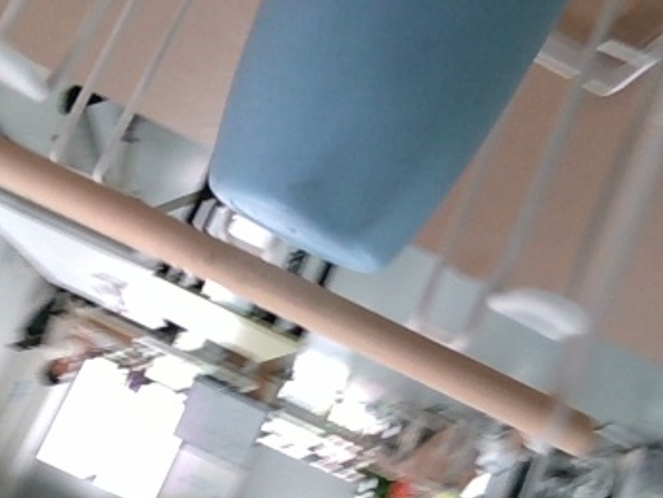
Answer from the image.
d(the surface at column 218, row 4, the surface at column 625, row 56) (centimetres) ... 21
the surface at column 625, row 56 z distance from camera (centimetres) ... 31
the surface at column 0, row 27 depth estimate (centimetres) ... 30
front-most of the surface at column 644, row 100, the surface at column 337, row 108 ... surface at column 337, row 108
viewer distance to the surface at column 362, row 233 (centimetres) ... 18
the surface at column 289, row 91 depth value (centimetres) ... 18
